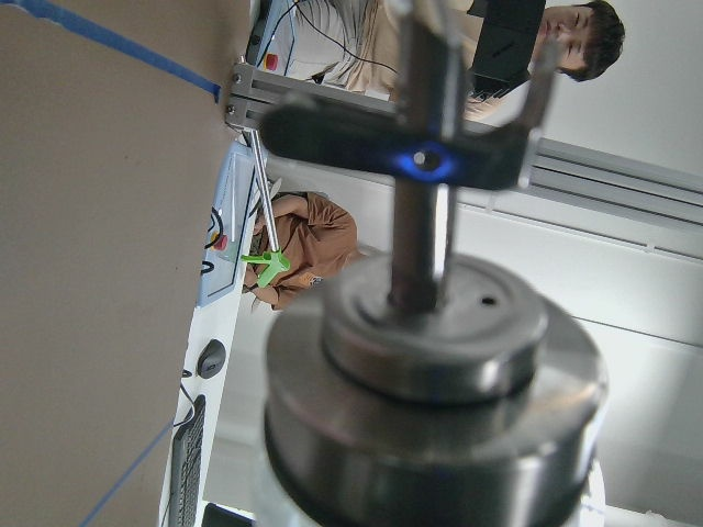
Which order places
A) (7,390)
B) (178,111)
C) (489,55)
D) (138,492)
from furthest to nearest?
(489,55) → (138,492) → (178,111) → (7,390)

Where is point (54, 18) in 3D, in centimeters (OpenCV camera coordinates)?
(-15.5, -12.7, 26.3)

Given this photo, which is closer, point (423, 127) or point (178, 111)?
point (423, 127)

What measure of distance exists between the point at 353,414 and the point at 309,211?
2130 mm

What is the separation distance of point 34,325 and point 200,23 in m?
0.285

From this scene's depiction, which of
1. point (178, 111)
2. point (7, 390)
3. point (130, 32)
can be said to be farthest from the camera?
point (178, 111)

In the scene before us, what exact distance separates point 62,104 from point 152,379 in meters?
0.330

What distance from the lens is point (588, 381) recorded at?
13.8 cm

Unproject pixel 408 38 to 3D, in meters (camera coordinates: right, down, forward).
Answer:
(0.014, -0.055, 0.124)

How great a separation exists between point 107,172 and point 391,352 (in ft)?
0.978

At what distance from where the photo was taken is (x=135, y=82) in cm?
35.7

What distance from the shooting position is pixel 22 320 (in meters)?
0.296

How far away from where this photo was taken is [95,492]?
457 millimetres

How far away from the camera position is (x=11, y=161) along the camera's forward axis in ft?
0.842

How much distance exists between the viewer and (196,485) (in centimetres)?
123.1

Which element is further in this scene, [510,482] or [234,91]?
[234,91]

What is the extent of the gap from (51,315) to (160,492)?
43.6 centimetres

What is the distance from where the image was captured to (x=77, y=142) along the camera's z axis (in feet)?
1.009

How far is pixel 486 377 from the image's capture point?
12.4 centimetres

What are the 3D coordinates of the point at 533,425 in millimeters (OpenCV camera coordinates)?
(44, 40, 123)

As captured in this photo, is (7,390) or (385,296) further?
(7,390)

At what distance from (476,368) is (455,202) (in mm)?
44

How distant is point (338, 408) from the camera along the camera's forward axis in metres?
0.128
